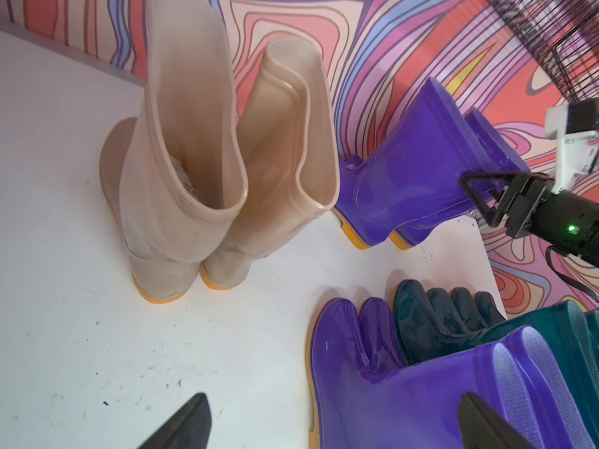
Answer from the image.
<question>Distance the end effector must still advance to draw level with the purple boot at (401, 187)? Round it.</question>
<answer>About 0.38 m.</answer>
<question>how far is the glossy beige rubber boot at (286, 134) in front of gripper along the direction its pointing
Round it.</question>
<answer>About 0.19 m.</answer>
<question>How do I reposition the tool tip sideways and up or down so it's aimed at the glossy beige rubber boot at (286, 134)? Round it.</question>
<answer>0.04 m to the left / 0.06 m up.</answer>
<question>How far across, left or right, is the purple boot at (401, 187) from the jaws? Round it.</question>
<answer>0.11 m to the right.</answer>
